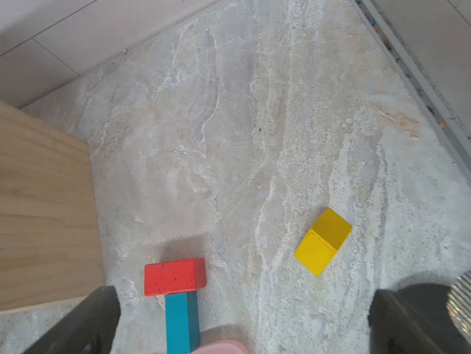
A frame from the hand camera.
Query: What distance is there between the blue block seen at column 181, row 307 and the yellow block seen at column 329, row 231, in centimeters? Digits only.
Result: 16.3
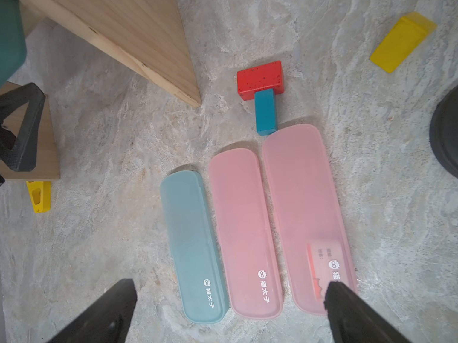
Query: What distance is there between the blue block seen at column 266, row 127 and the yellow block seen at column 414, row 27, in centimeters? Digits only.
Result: 17.0
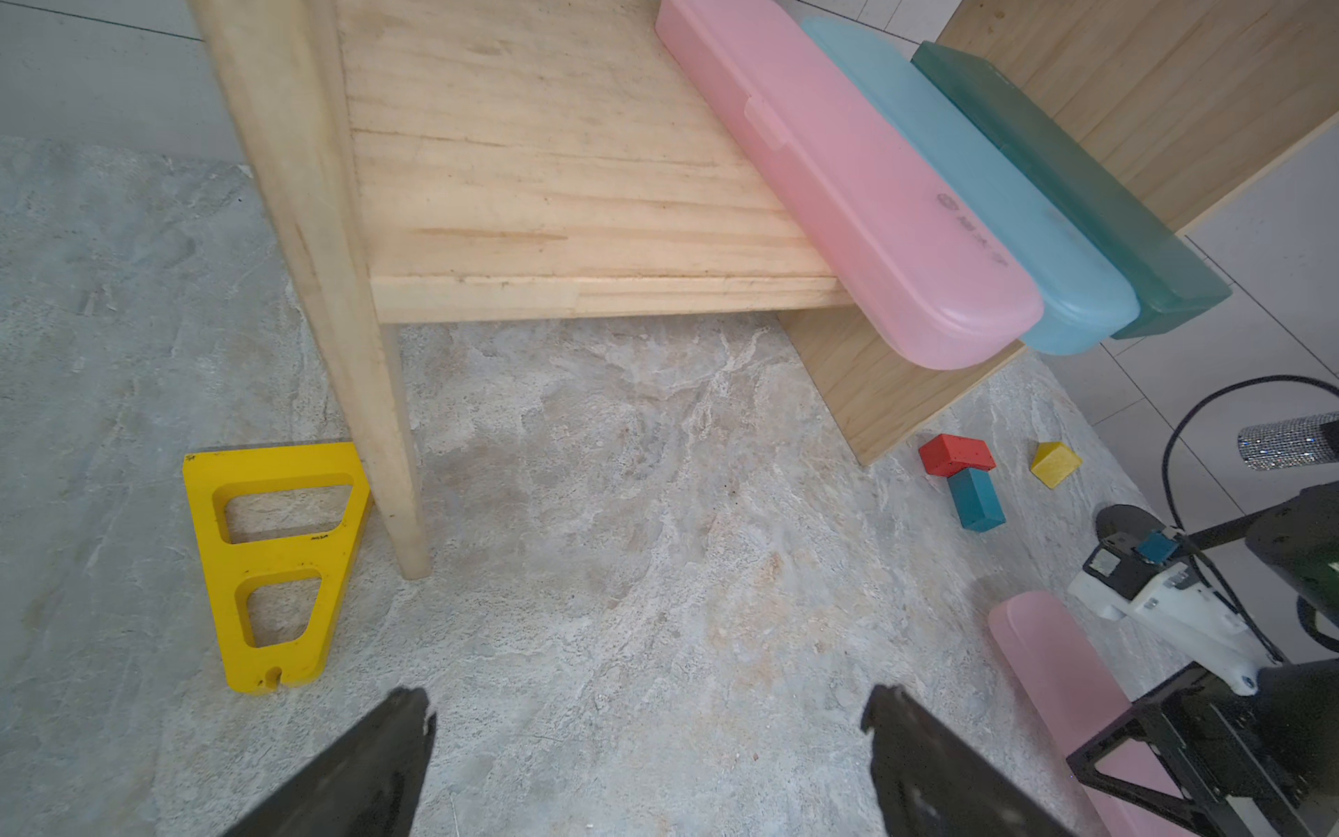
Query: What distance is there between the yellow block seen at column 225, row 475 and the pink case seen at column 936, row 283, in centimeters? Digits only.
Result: 35.4
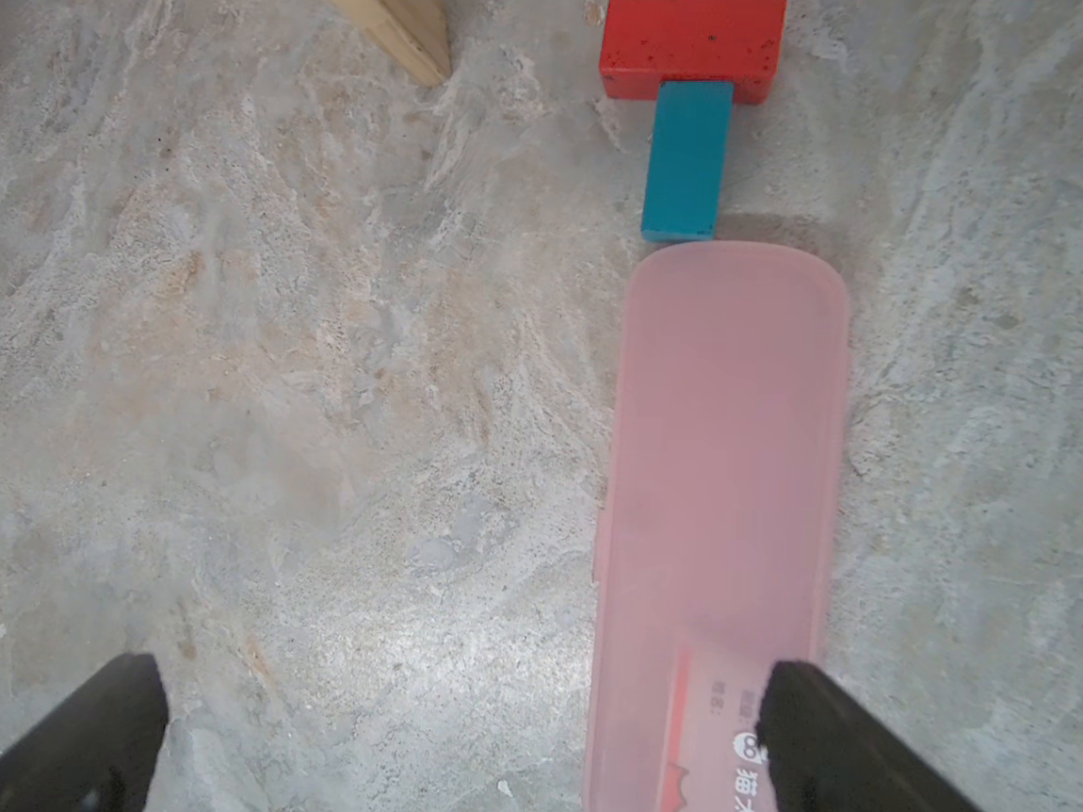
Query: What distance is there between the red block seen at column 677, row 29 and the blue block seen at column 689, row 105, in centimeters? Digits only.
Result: 2.4
